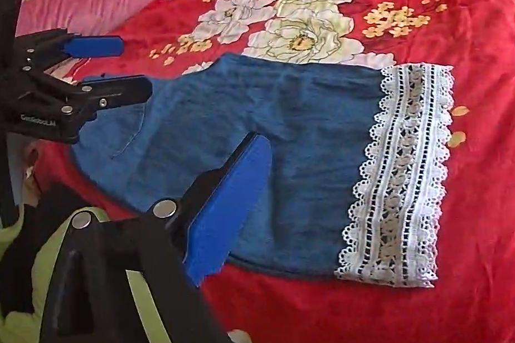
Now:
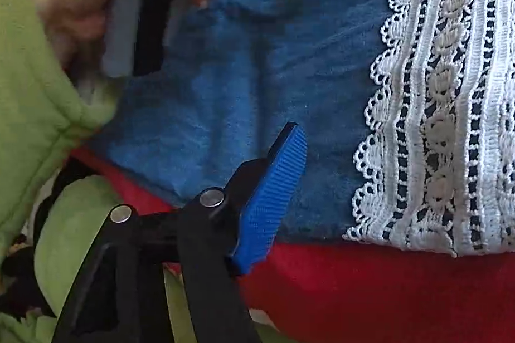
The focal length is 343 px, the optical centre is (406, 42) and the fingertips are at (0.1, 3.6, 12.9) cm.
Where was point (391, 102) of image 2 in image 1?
[364, 208]
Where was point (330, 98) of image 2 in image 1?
[327, 201]
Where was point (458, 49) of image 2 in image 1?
[402, 188]
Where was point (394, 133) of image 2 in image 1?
[365, 224]
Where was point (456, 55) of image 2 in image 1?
[401, 191]
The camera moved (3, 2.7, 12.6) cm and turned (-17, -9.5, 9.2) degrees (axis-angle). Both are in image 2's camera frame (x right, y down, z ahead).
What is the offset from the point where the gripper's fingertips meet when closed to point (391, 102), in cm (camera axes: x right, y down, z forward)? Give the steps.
Match in image 1: (364, 208)
Lens distortion: large, but it mostly cancels out here
With the camera's turn undone = (364, 208) rotated by (17, 9.5, -9.2) degrees = (439, 95)
Parallax in x = 439 − 391 = 48 px
Pixels from centre = 439 − 406 = 33 px
Depth = (focal length × move right − pixels from centre × move ahead) / parallax = (343 × 3 − 33 × 12.6) / 48 = (1029 − 415.8) / 48 = 613.2 / 48 = 12.8 cm
Right of the camera = (x − centre x) × depth / focal length = (391 − 406) × 12.8 / 343 = -0.6 cm
Down from the camera = (y − centre y) × depth / focal length = (102 − 42) × 12.8 / 343 = 2.2 cm
From the fingertips = (right, down, depth) − fingertips = (-0.6, 2.2, 12.8) − (0.1, 3.6, 12.9) = (-0.7, -1.4, -0.1) cm
If I closed now, would that point be between the fingertips? maybe
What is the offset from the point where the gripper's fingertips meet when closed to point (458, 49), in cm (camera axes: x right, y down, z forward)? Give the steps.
Match in image 1: (402, 188)
Lens distortion: too large to triangulate
Depth ≈ 12.2 cm
Right of the camera = (x − centre x) × depth / focal length = (458 − 406) × 12.2 / 343 = 1.8 cm
Down from the camera = (y − centre y) × depth / focal length = (49 − 42) × 12.2 / 343 = 0.2 cm
From the fingertips = (right, down, depth) − fingertips = (1.8, 0.2, 12.2) − (0.1, 3.6, 12.9) = (1.7, -3.4, -0.7) cm
If I closed now, would that point be between the fingertips? no
